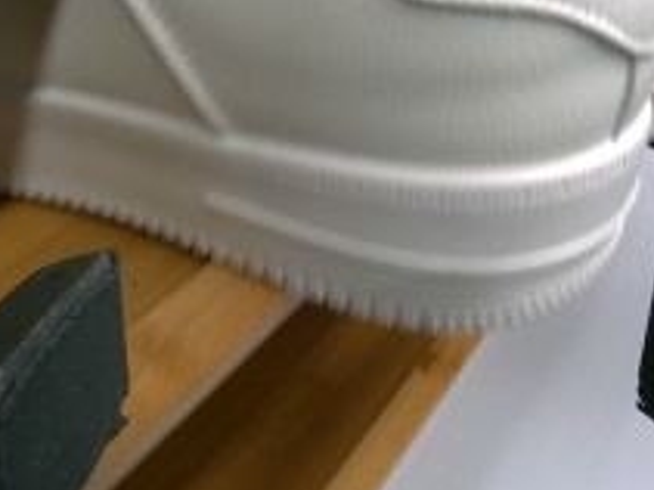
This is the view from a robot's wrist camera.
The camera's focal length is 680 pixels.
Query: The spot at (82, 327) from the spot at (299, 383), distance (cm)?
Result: 28.9 cm
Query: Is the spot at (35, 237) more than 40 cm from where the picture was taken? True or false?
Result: false
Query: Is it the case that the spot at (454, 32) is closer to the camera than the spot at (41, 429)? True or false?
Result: false
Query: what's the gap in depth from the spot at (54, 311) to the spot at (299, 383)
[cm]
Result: 28.6 cm
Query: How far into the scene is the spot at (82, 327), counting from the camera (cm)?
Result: 8.2 cm
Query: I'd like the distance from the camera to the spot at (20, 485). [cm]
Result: 6.9 cm
